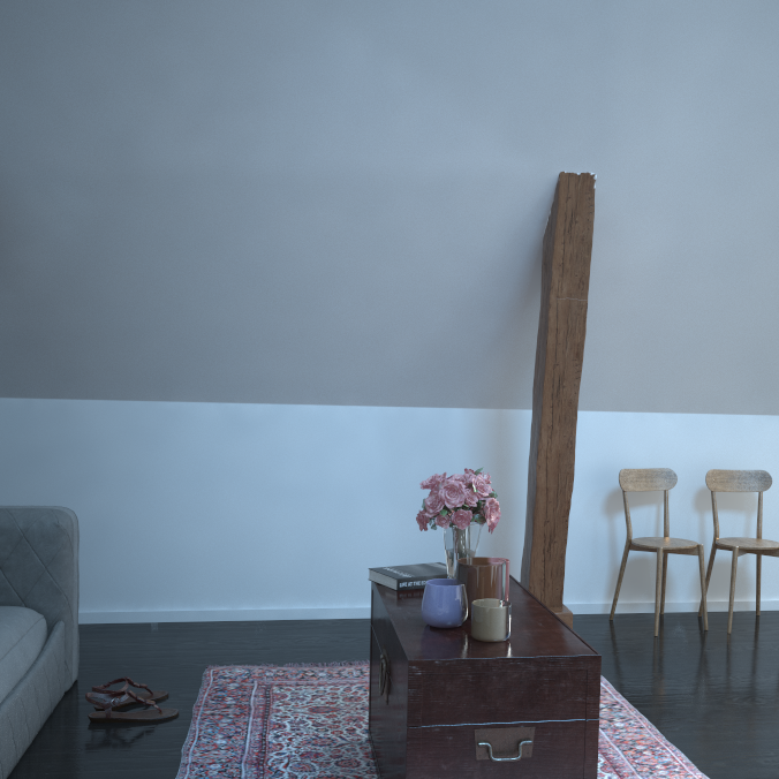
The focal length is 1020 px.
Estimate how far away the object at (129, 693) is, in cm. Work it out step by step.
Edge pixels: (85, 694), (168, 694)
Physical span ≈ 26.9 cm
Span in the image = 168 − 85 = 83 px
Depth = focal length × physical span ÷ span in the image = 1020 × 26.9 ÷ 83 = 330.6 cm
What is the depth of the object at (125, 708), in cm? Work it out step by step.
Edge pixels: (89, 713), (179, 714)
Physical span ≈ 27.7 cm
Span in the image = √((179 − 89)² + (714 − 713)²) = 90 px
Depth = focal length × physical span ÷ span in the image = 1020 × 27.7 ÷ 90 = 313.9 cm
